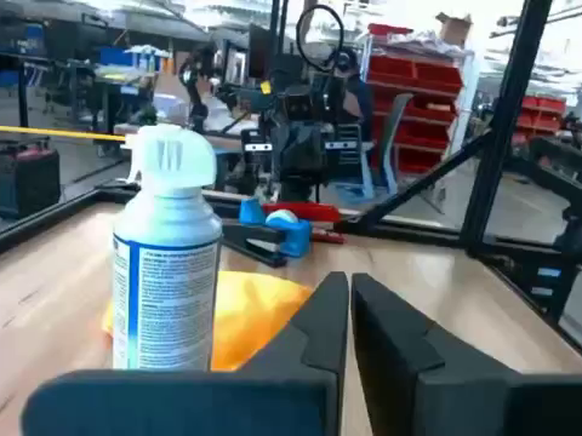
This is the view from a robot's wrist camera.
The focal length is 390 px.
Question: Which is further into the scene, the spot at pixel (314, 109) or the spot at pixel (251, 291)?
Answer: the spot at pixel (314, 109)

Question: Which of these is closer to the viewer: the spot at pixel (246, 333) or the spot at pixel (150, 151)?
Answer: the spot at pixel (150, 151)

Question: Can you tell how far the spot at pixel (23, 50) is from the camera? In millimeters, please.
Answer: approximately 4171 millimetres

